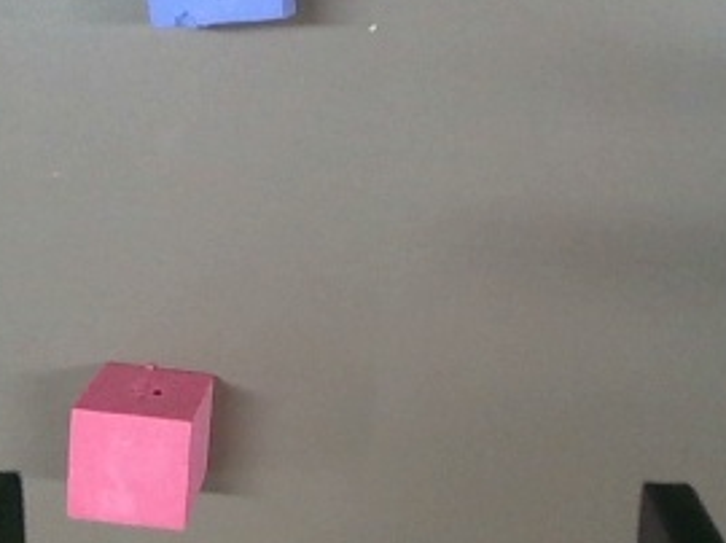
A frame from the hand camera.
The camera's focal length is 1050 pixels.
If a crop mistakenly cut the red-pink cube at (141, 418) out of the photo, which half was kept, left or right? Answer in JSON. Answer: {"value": "right"}
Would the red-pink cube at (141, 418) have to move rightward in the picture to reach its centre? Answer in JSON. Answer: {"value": "yes"}
